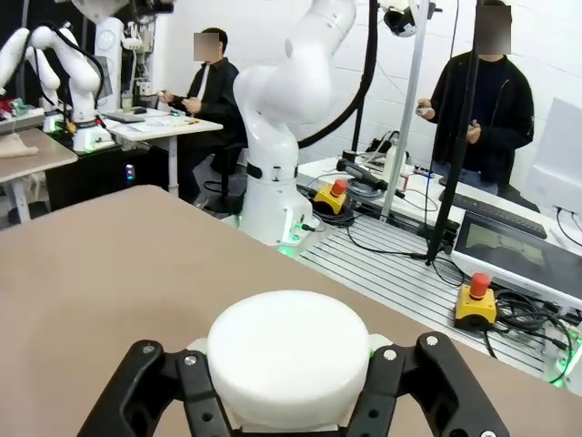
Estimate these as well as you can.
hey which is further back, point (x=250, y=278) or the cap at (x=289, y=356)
point (x=250, y=278)
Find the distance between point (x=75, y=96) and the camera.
~1248 mm
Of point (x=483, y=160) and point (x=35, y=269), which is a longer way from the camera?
point (x=483, y=160)
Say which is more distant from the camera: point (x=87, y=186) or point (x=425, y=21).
point (x=87, y=186)
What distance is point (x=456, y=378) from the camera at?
~91 mm
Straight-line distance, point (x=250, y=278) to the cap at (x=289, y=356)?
~336 mm
